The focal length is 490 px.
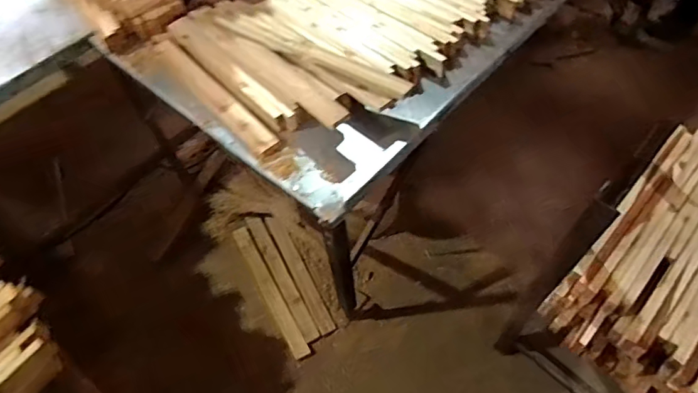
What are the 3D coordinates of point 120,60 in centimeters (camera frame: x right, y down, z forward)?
(-61.0, -36.3, 130.4)

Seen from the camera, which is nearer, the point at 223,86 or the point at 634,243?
the point at 634,243

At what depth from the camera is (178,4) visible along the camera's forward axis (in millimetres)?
1320

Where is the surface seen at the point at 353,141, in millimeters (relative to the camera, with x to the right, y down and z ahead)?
(9, -127, 1128)

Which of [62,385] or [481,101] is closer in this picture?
[62,385]

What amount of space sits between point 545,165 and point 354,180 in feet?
2.858

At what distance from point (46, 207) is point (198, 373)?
1.063 metres

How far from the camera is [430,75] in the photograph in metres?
1.186

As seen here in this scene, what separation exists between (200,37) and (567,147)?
3.796 ft

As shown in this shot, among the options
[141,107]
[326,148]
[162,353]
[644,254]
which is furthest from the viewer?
[141,107]

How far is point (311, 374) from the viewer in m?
1.423

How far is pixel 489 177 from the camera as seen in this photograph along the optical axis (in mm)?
1771

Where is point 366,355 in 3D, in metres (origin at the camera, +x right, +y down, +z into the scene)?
(0.051, 0.466, 1.430)

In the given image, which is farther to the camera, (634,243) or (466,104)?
(466,104)

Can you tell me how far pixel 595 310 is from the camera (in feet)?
2.970

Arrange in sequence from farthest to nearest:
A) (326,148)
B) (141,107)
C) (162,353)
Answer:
(141,107), (162,353), (326,148)

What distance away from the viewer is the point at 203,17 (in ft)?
4.171

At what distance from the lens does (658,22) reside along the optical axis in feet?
7.050

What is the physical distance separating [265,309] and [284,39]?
0.818 metres

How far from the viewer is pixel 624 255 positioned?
92.6 centimetres

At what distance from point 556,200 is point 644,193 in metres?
0.679

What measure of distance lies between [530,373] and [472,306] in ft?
0.795

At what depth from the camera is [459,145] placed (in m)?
1.778
